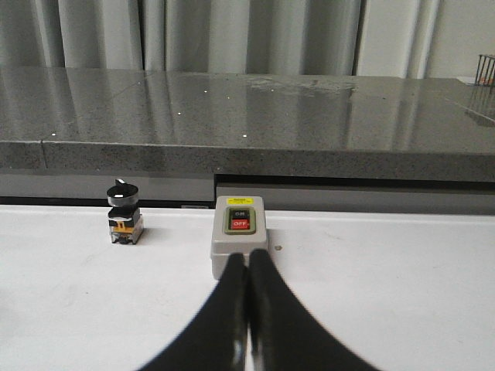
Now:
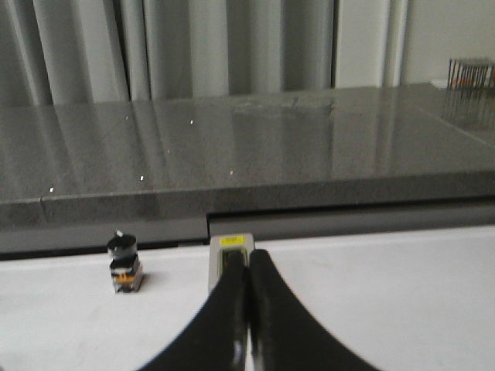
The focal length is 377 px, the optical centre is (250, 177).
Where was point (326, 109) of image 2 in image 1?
[347, 91]
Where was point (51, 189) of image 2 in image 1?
[53, 134]
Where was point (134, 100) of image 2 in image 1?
[148, 69]
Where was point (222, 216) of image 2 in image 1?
[231, 179]
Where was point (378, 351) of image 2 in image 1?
[392, 324]
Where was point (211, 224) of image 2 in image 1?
[218, 186]
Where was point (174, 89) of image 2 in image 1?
[189, 62]
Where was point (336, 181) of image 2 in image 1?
[357, 151]
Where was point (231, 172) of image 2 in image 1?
[244, 136]
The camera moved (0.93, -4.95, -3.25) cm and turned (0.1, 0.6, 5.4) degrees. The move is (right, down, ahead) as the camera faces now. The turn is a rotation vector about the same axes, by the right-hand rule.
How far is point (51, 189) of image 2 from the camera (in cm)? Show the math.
Match in image 1: (53, 134)
Lens distortion: small
Without the rotation = (53, 134) rotated by (-0.1, -0.6, -5.4) degrees = (45, 153)
Disparity in y = 153 - 189 = -36 px
Pixels from centre = 153 - 177 = -24 px
Depth = (focal length * move down - pixels from centre * move ahead) / disparity = (377 * (-4.95) - (-24) * (-3.25)) / (-36) = (-1866.15 - 78) / (-36) = -1944.15 / (-36) = 54.0 cm
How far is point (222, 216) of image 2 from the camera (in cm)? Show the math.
Match in image 1: (231, 179)
Lens distortion: small
Without the rotation = (231, 179) rotated by (-0.1, -0.6, -5.4) degrees = (227, 182)
Disparity in y = 182 - 216 = -34 px
Pixels from centre = 182 - 177 = 5 px
Depth = (focal length * move down - pixels from centre * move ahead) / disparity = (377 * (-4.95) - 5 * (-3.25)) / (-34) = (-1866.15 - (-16.25)) / (-34) = -1849.9 / (-34) = 54.4 cm
